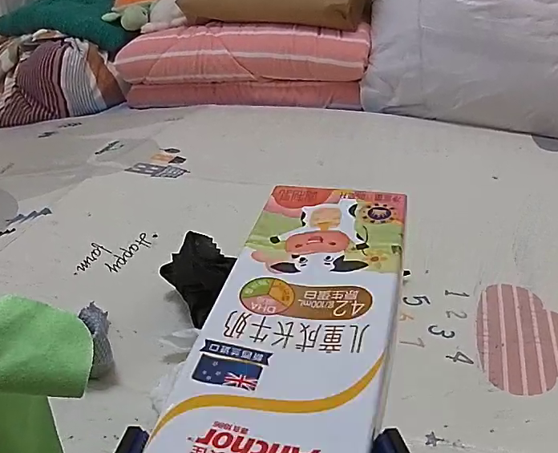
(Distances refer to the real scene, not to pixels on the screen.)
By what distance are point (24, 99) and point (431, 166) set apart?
1089 mm

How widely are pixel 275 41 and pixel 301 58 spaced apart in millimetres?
71

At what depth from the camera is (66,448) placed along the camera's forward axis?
0.33 metres

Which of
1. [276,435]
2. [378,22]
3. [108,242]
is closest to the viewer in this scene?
[276,435]

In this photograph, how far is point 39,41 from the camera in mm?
1223

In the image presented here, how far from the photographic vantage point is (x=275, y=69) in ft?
3.36

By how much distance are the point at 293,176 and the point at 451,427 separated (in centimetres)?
47.0

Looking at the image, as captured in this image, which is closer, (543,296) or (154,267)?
(543,296)

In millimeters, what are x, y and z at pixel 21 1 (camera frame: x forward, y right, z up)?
(1398, -848, 809)

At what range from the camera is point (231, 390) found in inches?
4.18

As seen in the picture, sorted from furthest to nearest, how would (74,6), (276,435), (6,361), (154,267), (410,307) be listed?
(74,6) > (154,267) > (410,307) > (6,361) > (276,435)

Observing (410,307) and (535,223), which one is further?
(535,223)

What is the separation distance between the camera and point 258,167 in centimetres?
76.9

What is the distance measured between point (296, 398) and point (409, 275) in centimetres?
43.1

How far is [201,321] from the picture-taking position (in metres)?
0.43

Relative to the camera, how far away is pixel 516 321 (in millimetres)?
438

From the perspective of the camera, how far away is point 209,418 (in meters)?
0.10

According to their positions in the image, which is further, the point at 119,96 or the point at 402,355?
the point at 119,96

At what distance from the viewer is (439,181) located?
0.71m

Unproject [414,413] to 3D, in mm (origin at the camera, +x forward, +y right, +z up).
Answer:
(350, 105, -140)

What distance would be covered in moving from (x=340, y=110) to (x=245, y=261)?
3.013 ft

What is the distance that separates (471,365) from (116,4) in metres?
1.30

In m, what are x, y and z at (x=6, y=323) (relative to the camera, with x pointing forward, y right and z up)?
(0.138, -0.087, -0.028)
